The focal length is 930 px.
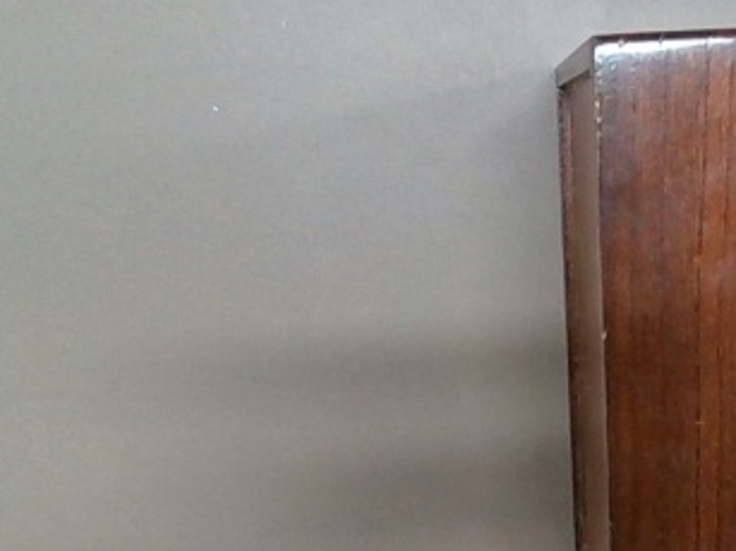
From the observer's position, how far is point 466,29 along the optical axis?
54.5cm

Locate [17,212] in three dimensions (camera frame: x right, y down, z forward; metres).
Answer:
(-0.209, -0.037, 0.594)

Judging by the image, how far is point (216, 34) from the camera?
563 millimetres

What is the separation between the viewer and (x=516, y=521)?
1.924ft

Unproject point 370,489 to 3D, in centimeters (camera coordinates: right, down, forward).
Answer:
(0.2, 13.8, 59.5)

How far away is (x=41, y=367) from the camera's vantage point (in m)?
0.608

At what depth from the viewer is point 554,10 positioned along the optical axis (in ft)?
1.761

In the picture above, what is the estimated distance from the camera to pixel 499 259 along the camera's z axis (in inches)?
22.14

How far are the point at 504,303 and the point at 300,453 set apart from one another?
162 mm

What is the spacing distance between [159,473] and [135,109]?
0.227 m

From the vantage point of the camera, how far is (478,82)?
0.548 metres

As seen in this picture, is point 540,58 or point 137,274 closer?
point 540,58

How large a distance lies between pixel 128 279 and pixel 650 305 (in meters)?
0.351

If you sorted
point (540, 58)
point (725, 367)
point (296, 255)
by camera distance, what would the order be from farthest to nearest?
point (296, 255)
point (540, 58)
point (725, 367)

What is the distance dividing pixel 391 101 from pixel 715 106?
0.252m

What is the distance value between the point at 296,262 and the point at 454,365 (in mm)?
116

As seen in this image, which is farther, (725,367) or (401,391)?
(401,391)

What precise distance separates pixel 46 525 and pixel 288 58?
1.108ft

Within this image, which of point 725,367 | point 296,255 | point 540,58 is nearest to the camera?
point 725,367

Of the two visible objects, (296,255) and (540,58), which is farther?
(296,255)

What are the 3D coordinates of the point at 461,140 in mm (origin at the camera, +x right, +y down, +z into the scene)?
(57, -80, 555)

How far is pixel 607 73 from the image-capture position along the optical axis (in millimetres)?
339

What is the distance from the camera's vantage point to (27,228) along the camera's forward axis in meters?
0.595
